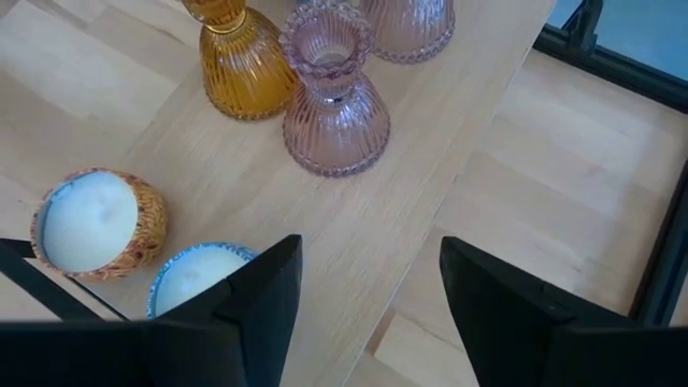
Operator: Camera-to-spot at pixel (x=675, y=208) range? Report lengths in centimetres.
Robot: 34.9
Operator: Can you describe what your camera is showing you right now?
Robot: I'm looking down at a light wooden surface holding ribbed glass pieces in amber and pale purple, along with two patterned round containers filled with something white, like candles. My two black gripper fingers reach in from the bottom, and there is a wood-look floor to the right with black frame parts near the edges.
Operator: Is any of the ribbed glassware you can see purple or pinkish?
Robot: Yes, some of it is.
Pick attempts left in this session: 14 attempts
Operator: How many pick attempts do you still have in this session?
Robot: I have 14 pick attempts left in this session.
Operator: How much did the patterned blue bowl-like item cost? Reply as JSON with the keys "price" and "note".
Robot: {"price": null, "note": "I can't tell the price from a photo."}
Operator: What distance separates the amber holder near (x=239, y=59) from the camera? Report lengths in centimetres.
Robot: 20.2
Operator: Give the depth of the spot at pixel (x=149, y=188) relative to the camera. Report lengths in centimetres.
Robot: 20.0
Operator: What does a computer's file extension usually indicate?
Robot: It usually indicates the file's format, which helps the computer choose a program to open it.
